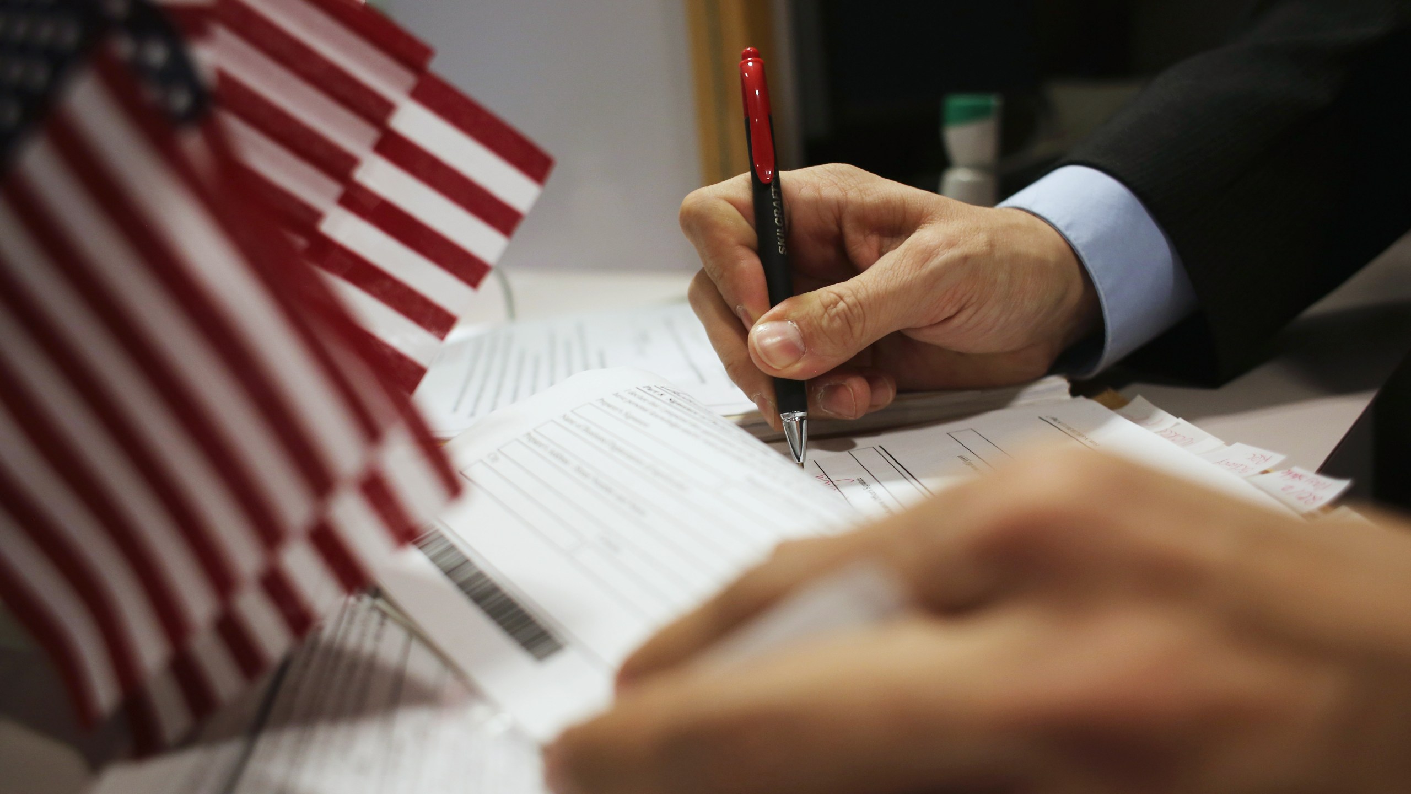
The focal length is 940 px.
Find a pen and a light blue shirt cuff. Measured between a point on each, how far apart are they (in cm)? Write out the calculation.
Pen: pixel (771, 234), depth ≈ 30.2 cm
Light blue shirt cuff: pixel (1114, 256), depth ≈ 32.8 cm
Offset across the image ≈ 12.2 cm
Depth offset = 32.8 − 30.2 = 2.6 cm
Total distance = √(offset across the image² + depth offset²) = √(12.2² + 2.6²) = 12.5 cm
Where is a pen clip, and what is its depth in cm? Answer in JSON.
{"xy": [758, 113], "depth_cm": 29.2}
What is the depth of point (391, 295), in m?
0.240
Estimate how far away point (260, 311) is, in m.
0.163
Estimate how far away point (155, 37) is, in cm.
15.7
